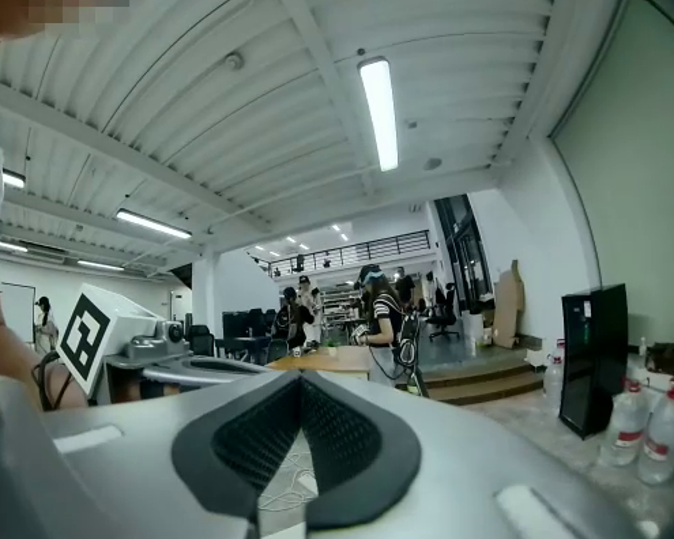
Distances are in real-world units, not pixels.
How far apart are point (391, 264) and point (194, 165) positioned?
5.762 m

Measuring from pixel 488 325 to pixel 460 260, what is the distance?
2.856 metres

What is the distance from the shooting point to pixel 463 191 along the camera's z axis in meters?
2.927

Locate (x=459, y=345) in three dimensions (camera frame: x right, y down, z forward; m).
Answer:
(2.402, 1.444, 3.651)

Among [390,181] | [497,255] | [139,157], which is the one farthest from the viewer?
[497,255]

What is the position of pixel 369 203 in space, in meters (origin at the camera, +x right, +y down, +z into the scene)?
(0.539, -1.060, 3.243)

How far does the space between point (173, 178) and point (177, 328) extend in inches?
103.97

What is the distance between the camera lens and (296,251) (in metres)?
6.228

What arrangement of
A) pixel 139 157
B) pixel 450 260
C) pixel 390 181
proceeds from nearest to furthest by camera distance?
pixel 139 157, pixel 390 181, pixel 450 260

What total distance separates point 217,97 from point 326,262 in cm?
531.1

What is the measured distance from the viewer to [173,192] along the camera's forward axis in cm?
221.4

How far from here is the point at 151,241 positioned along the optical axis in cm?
310.0

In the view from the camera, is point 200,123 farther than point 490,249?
No

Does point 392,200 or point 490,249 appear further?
point 490,249

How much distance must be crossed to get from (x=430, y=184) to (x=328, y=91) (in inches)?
90.49

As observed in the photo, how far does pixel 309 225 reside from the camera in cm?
355.6

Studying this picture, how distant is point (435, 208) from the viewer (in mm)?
6306

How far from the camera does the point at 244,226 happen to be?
146.00 inches

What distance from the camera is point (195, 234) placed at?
140.50 inches

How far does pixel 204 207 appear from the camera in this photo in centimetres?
276.7

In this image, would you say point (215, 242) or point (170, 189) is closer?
point (170, 189)

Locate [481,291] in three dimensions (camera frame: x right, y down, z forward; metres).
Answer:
(3.817, 0.583, 4.964)

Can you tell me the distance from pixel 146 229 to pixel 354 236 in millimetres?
5560
